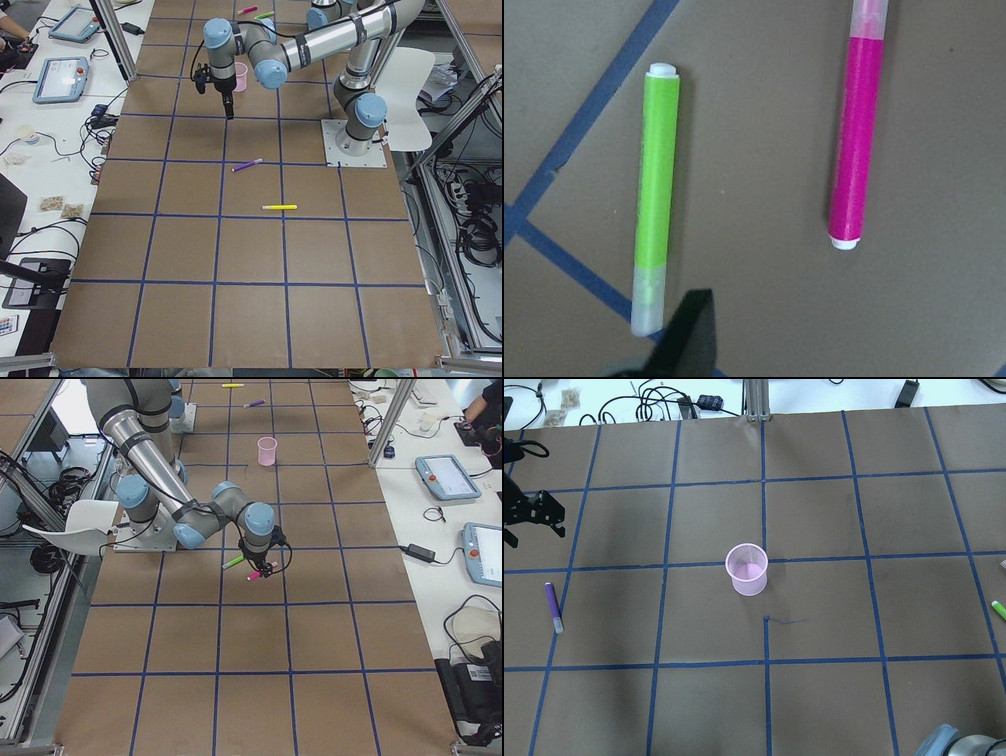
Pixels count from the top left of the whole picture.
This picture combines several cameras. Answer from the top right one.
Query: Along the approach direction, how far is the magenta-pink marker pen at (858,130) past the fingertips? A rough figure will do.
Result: 7 cm
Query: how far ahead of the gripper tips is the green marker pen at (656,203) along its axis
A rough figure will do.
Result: 8 cm
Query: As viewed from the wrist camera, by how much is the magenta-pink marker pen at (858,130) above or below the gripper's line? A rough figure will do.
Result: Up 4 cm
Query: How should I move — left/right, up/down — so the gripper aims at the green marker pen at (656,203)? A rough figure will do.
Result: Left 9 cm; up 1 cm
